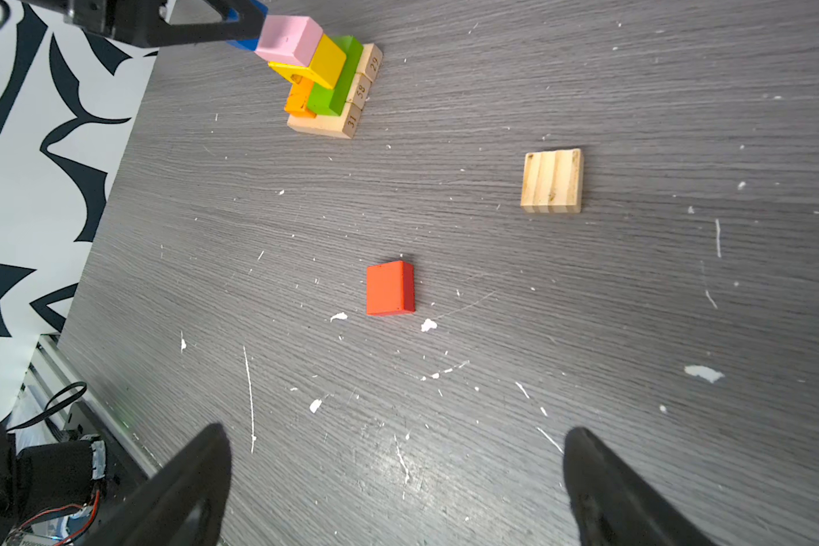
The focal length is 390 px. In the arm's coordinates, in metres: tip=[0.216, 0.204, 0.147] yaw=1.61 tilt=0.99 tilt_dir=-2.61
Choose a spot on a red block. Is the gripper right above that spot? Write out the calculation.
Red block: at (391, 280)
Spot straight below the gripper: (546, 408)
Error right in the picture ~ -0.084 m
Error up in the picture ~ 0.069 m
Picture right, in the arm's axes = (cos(yaw), sin(yaw)) = (cos(1.61), sin(1.61)) = (-0.039, 0.999)
Picture up, in the arm's axes = (-sin(yaw), cos(yaw)) = (-0.999, -0.039)
Move = error right * picture right + error up * picture up = -0.084 * (-0.039, 0.999) + 0.069 * (-0.999, -0.039) = (-0.066, -0.087) m
Goal = tip + move = (0.216, 0.204) + (-0.066, -0.087) = (0.150, 0.117) m
Length of the move = sqrt((-0.066)**2 + (-0.087)**2) = 0.109 m
Lined up (within 0.02 m)? 0.109 >= 0.02, so no
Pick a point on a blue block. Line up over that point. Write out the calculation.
Blue block: at (248, 45)
Spot straight below the gripper: (546, 408)
Error right in the picture ~ -0.146 m
Error up in the picture ~ 0.220 m
Picture right, in the arm's axes = (cos(yaw), sin(yaw)) = (cos(1.61), sin(1.61)) = (-0.039, 0.999)
Picture up, in the arm's axes = (-sin(yaw), cos(yaw)) = (-0.999, -0.039)
Move = error right * picture right + error up * picture up = -0.146 * (-0.039, 0.999) + 0.220 * (-0.999, -0.039) = (-0.214, -0.154) m
Goal = tip + move = (0.216, 0.204) + (-0.214, -0.154) = (0.002, 0.050) m
Length of the move = sqrt((-0.214)**2 + (-0.154)**2) = 0.264 m
Lined up to begin with (within 0.02 m)? 0.264 >= 0.02, so no
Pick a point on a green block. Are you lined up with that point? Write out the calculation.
Green block: at (325, 100)
Spot straight below the gripper: (546, 408)
Error right in the picture ~ -0.131 m
Error up in the picture ~ 0.206 m
Picture right, in the arm's axes = (cos(yaw), sin(yaw)) = (cos(1.61), sin(1.61)) = (-0.039, 0.999)
Picture up, in the arm's axes = (-sin(yaw), cos(yaw)) = (-0.999, -0.039)
Move = error right * picture right + error up * picture up = -0.131 * (-0.039, 0.999) + 0.206 * (-0.999, -0.039) = (-0.201, -0.139) m
Goal = tip + move = (0.216, 0.204) + (-0.201, -0.139) = (0.015, 0.065) m
Length of the move = sqrt((-0.201)**2 + (-0.139)**2) = 0.244 m
Lined up (within 0.02 m)? 0.244 >= 0.02, so no
